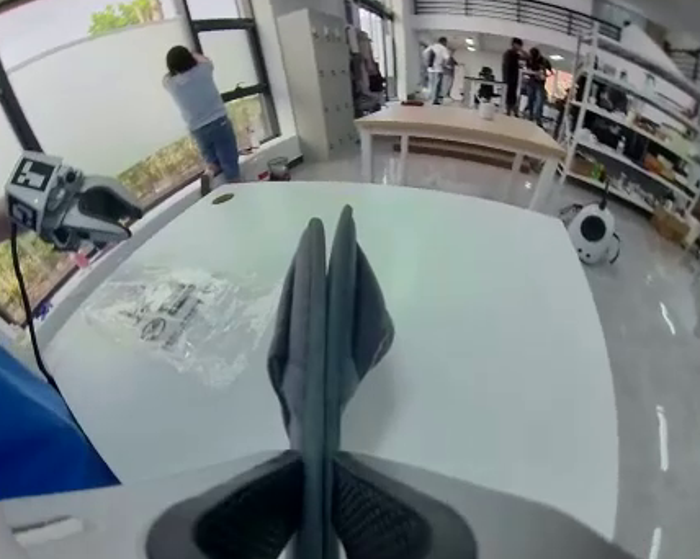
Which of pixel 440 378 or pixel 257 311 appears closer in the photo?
pixel 440 378

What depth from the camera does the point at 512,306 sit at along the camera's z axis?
23.6 centimetres

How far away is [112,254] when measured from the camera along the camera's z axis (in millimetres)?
1422

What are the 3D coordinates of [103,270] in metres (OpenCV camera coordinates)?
(-1.851, -0.164, 1.369)

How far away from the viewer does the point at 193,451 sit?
14.5 centimetres

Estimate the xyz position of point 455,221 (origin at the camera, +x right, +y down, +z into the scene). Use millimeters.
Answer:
(154, -88, 359)

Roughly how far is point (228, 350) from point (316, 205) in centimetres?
29.7

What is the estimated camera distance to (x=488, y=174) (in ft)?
8.57

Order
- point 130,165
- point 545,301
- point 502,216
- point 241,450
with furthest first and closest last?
1. point 130,165
2. point 502,216
3. point 545,301
4. point 241,450

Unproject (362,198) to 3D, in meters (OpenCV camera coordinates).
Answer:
(0.022, -0.141, 0.433)

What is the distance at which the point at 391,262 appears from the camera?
0.30 meters

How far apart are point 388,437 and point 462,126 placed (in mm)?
1260

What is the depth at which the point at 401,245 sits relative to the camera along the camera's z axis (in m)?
0.32

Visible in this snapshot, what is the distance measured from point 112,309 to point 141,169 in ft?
7.53

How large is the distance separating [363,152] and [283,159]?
5.601 ft

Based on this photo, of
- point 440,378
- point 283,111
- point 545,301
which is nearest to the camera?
point 440,378

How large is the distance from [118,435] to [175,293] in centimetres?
20.0

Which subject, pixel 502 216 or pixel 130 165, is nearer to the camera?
pixel 502 216

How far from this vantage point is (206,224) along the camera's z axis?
1.440 feet

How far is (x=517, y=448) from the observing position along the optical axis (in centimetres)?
13.6

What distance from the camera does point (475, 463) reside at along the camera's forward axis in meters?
0.13

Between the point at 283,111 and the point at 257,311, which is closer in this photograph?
the point at 257,311

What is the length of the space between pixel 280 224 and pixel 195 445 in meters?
0.33
